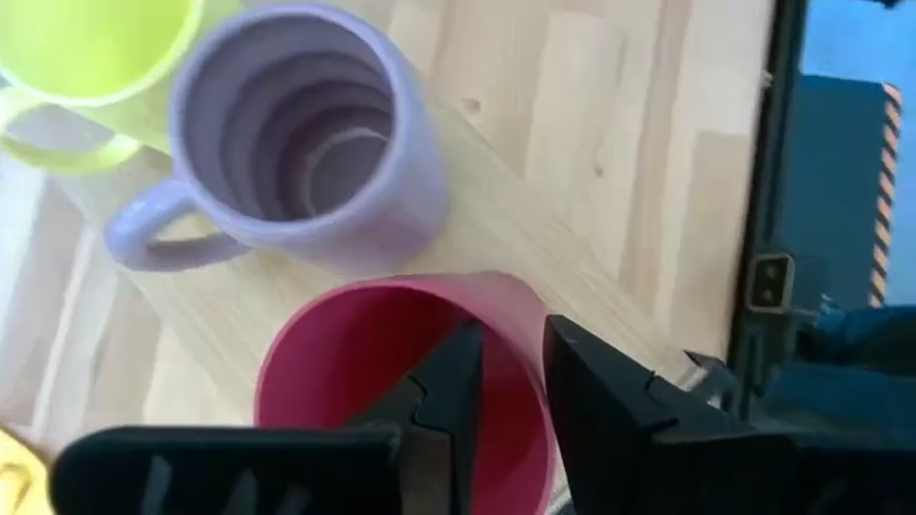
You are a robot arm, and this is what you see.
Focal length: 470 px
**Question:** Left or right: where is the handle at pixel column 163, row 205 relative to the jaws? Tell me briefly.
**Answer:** Looks like left.

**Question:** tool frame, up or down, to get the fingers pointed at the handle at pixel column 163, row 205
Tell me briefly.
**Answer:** Shift up.

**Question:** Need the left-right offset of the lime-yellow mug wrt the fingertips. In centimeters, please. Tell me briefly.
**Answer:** About 17.0 cm to the left.

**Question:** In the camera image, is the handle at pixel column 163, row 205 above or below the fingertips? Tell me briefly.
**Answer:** In the camera image, the handle at pixel column 163, row 205 is above the fingertips.

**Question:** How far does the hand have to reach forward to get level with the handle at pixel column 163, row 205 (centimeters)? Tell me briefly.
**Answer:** 5.6 cm along the approach axis.

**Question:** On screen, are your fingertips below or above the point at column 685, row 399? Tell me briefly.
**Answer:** In the picture, the fingertips are above the point at column 685, row 399.

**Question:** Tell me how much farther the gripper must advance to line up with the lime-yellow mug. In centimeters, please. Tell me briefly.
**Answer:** Approximately 12.0 cm.

